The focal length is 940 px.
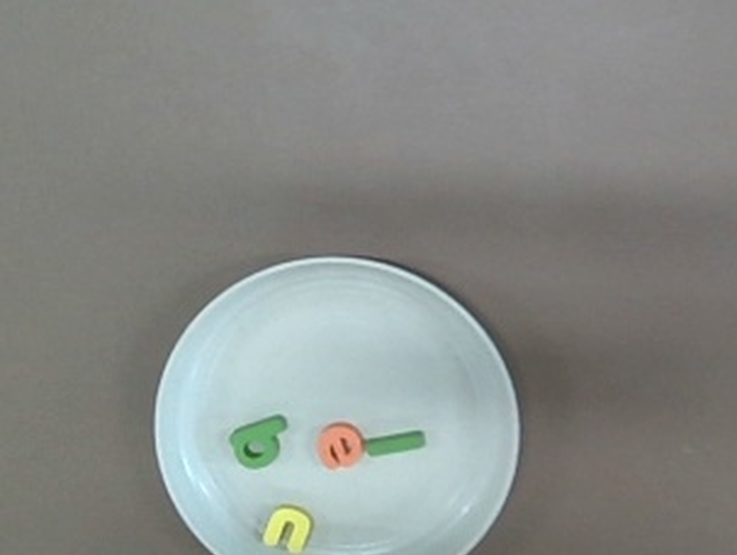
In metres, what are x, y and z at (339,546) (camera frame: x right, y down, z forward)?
(-0.016, 0.155, 0.556)

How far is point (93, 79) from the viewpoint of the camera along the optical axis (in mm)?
528

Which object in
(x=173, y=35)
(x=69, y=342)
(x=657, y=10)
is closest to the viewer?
(x=657, y=10)

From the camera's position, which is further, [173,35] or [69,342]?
[69,342]

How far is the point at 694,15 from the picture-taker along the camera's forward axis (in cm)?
48.1

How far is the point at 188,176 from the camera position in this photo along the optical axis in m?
0.532

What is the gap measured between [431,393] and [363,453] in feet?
0.176

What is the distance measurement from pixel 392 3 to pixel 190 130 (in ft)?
0.425

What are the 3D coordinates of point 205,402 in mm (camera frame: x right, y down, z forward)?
(-90, 70, 548)

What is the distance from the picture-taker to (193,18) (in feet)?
1.689

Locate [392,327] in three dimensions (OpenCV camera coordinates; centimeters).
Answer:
(1.5, 2.8, 53.1)

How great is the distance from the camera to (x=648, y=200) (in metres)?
0.503

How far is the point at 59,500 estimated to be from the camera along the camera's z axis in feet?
1.902

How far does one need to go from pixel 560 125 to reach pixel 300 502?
0.858ft

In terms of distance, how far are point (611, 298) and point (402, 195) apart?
13.0 centimetres

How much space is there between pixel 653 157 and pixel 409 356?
175mm

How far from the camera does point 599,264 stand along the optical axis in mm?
513

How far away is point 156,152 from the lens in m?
0.531

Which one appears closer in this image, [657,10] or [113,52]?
[657,10]

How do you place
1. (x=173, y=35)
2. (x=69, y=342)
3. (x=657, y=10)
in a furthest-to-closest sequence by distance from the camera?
(x=69, y=342)
(x=173, y=35)
(x=657, y=10)

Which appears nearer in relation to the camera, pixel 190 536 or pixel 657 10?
pixel 657 10

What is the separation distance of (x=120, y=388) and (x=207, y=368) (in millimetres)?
56

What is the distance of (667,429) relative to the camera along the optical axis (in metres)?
0.527
